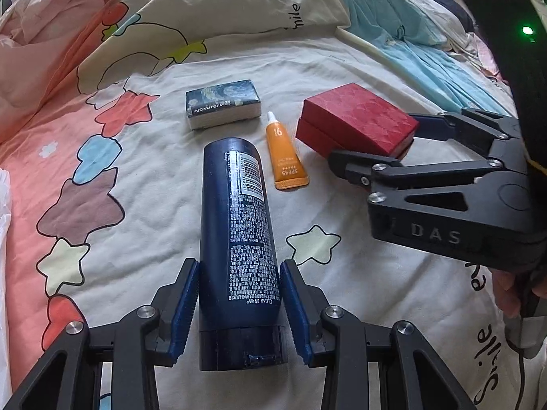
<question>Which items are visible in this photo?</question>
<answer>A dark blue bottle, an orange tube, a red box, a small blue and white box, and black grippers are visible on and above a patterned cloth.</answer>
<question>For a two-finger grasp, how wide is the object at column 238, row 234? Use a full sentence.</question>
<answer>A grasp on the object at column 238, row 234 requires a jaw opening of about 3.6 centimetres.</answer>
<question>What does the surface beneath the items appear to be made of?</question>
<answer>It appears to be made of soft fabric.</answer>
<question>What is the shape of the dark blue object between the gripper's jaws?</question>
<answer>Roughly cylindrical.</answer>
